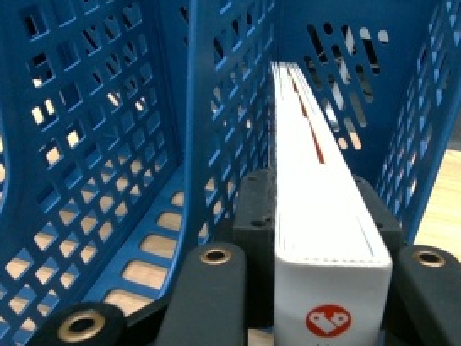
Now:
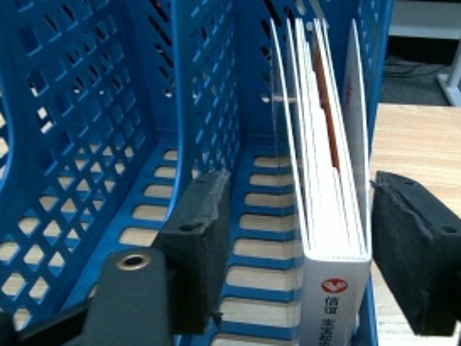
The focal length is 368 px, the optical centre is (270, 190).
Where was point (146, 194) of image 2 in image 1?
[158, 223]
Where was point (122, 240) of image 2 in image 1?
[125, 275]
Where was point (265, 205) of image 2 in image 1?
hidden
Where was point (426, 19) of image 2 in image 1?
out of view
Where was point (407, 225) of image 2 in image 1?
on the gripper
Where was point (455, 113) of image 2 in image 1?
out of view
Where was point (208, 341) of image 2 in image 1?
out of view
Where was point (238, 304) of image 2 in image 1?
out of view
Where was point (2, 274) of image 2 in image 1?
out of view
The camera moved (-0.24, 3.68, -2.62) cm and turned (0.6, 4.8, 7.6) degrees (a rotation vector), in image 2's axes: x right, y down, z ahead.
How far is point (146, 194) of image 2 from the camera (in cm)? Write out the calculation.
In image 1: (158, 223)
Lens distortion: small
With the camera's turn undone = (158, 223) rotated by (-0.6, -4.8, -7.6) degrees = (129, 245)
Disparity in y = 245 - 194 = 51 px
Pixels from centre = 245 - 190 = 55 px
Depth = (focal length * move down - pixels from centre * move ahead) / disparity = (368 * 3.68 - 55 * (-2.62)) / 51 = (1354.24 - (-144.1)) / 51 = 1498.34 / 51 = 29.4 cm
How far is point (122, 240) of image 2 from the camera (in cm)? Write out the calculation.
In image 1: (125, 275)
Lens distortion: small
With the camera's turn undone = (125, 275) rotated by (-0.6, -4.8, -7.6) degrees = (101, 304)
Disparity in y = 304 - 240 = 64 px
Pixels from centre = 304 - 190 = 114 px
Depth = (focal length * move down - pixels from centre * move ahead) / disparity = (368 * 3.68 - 114 * (-2.62)) / 64 = (1354.24 - (-298.68)) / 64 = 1652.92 / 64 = 25.8 cm
